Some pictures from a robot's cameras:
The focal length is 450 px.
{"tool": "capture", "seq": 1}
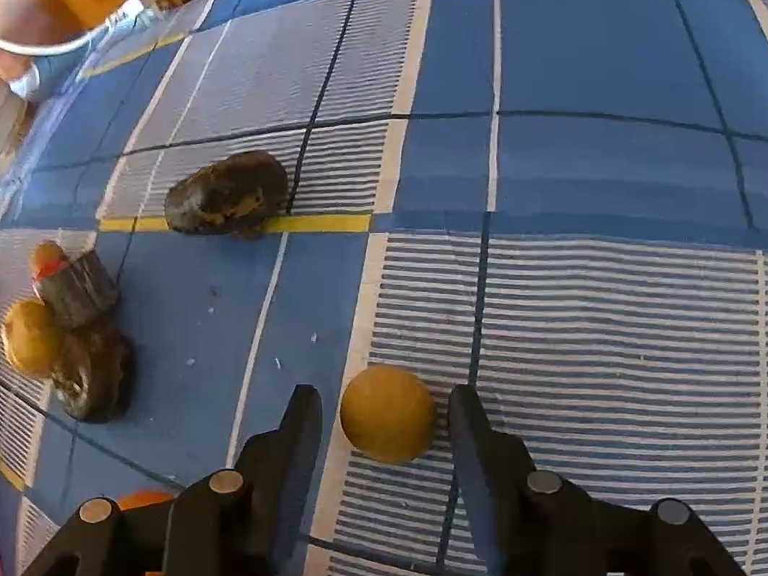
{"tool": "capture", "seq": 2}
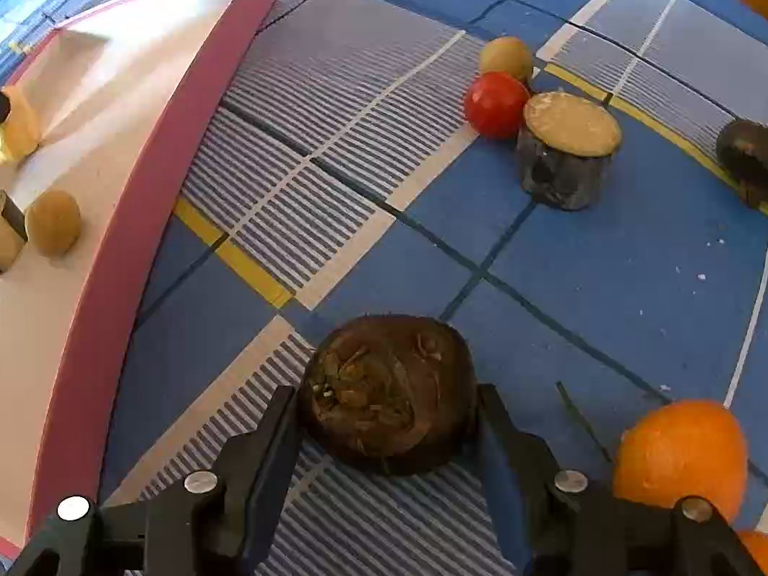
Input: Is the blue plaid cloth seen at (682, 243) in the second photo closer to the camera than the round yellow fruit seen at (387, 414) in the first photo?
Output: no
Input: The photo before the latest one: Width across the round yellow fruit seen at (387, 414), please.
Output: roughly 26mm
